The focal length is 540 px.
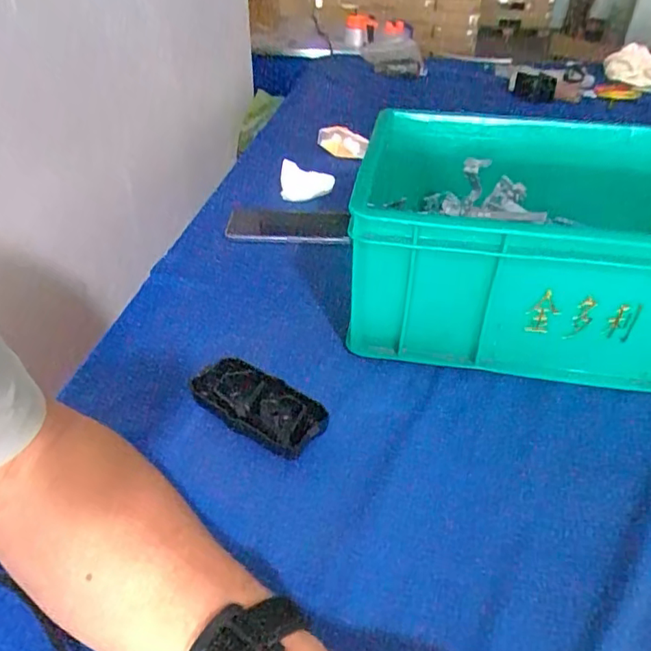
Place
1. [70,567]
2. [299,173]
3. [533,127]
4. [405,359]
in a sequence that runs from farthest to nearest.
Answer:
1. [299,173]
2. [533,127]
3. [405,359]
4. [70,567]

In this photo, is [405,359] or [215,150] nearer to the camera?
[405,359]

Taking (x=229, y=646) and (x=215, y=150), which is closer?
(x=229, y=646)

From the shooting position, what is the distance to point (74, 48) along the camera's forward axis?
1.11 meters

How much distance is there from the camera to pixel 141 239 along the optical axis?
1149mm

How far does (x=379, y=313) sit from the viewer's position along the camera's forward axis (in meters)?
0.48

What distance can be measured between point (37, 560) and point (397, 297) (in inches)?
12.55

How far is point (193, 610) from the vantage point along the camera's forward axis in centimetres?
25.3

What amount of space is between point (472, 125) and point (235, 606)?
57.4cm

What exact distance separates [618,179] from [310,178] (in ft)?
1.33

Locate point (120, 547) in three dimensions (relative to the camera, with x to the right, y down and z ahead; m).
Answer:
(-0.104, 0.113, 0.275)

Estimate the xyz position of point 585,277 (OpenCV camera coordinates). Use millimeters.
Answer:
(201, -37, 419)

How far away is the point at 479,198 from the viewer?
60.0 cm

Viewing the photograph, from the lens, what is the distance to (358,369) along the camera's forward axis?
51.8 centimetres

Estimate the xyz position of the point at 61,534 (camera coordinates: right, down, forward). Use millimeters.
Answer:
(-138, 110, 283)

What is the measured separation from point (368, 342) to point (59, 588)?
311mm

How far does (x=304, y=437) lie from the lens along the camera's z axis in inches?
15.96

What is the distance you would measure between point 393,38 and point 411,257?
132.6 cm

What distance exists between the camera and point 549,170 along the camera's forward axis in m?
0.67

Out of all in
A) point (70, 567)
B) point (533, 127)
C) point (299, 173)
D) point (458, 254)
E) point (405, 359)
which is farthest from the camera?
point (299, 173)

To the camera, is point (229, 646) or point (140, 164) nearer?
point (229, 646)

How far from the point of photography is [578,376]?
0.48m

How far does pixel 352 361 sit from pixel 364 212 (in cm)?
16.1
